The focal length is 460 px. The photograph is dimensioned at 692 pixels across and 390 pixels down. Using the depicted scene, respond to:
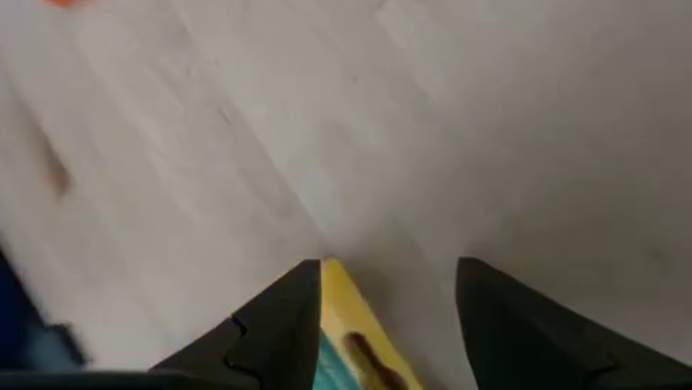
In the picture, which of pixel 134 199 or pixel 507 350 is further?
pixel 134 199

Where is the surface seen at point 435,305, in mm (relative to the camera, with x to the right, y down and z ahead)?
(23, 28, 117)

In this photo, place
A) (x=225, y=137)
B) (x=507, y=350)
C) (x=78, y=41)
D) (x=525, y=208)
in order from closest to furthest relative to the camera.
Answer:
(x=507, y=350), (x=525, y=208), (x=225, y=137), (x=78, y=41)

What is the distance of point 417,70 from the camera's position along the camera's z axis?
0.10 metres

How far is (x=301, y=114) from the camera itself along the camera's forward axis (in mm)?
123

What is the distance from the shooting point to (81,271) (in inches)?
8.31

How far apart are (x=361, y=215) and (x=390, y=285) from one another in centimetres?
2.0

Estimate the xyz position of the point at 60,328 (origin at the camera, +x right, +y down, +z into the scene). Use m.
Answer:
(-0.145, 0.067, 0.230)

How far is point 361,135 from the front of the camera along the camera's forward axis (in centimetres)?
11.5

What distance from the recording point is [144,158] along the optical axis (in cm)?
16.4

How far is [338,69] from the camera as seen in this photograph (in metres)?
0.11

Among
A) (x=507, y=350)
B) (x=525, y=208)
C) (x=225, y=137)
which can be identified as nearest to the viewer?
(x=507, y=350)

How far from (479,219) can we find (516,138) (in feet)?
0.07

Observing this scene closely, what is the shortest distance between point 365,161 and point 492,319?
0.05 m

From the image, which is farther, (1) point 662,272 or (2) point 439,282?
(2) point 439,282

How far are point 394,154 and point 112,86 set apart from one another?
0.365 ft

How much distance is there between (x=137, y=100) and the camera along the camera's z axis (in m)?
0.16

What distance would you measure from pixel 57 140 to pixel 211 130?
3.68 inches

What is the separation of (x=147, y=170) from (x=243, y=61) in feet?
0.21

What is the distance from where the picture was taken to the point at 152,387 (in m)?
0.03

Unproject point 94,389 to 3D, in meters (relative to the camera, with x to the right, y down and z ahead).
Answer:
(-0.019, 0.015, 0.034)

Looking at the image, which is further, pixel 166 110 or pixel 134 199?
pixel 134 199

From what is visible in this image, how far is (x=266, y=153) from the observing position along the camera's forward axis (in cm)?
13.3
